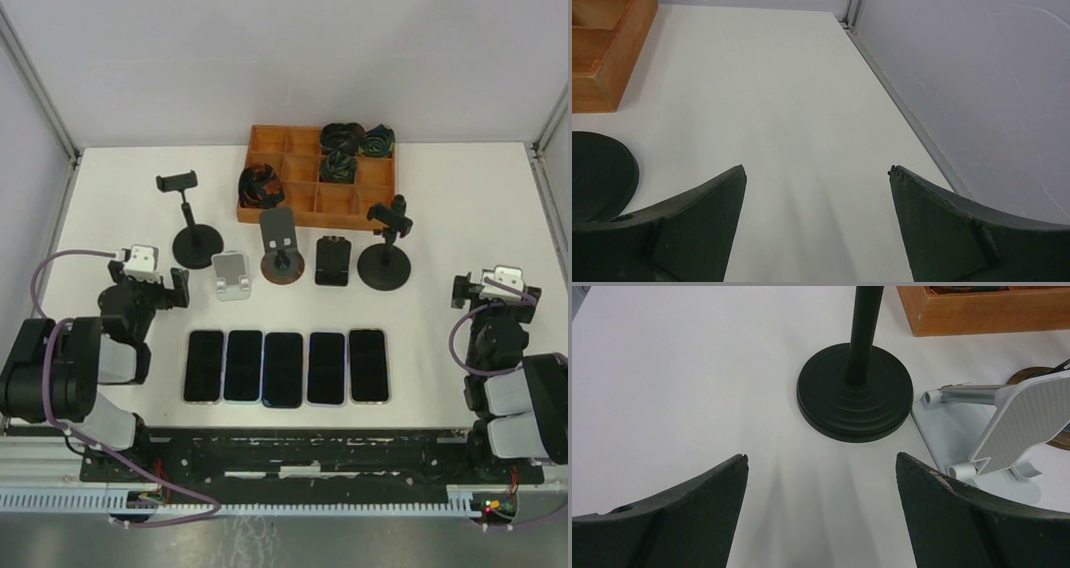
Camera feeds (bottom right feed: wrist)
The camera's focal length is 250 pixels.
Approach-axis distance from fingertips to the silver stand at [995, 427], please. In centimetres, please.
1.1 centimetres
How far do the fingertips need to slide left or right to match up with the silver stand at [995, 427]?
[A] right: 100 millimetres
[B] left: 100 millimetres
[A]
